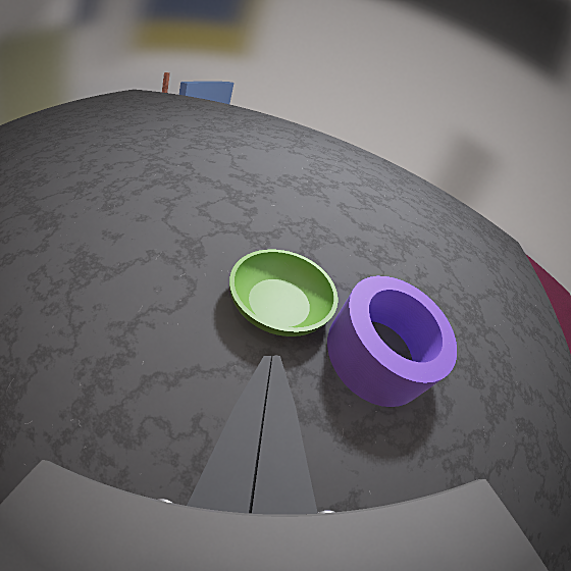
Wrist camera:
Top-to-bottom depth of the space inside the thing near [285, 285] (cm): 2.2 cm
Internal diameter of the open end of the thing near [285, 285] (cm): 9.0 cm
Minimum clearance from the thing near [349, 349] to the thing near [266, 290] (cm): 0.4 cm
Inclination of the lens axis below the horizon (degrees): 43°
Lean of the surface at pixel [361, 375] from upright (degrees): 0°
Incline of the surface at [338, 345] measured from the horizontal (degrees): 90°
